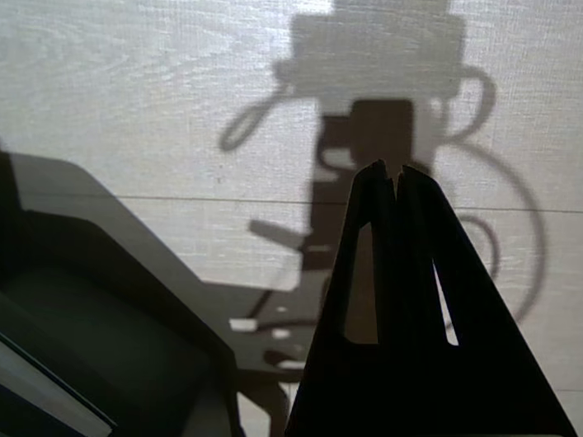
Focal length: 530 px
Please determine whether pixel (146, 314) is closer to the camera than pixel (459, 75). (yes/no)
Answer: no
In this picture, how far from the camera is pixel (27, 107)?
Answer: ~44.7 cm
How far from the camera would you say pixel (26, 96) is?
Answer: ~44.3 cm
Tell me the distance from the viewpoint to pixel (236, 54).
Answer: ~40.9 cm
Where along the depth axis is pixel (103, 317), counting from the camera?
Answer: ~44.7 cm
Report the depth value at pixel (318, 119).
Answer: ~42.4 cm
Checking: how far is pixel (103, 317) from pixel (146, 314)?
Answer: ~8.1 cm
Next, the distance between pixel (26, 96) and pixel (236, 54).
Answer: ~17.3 cm
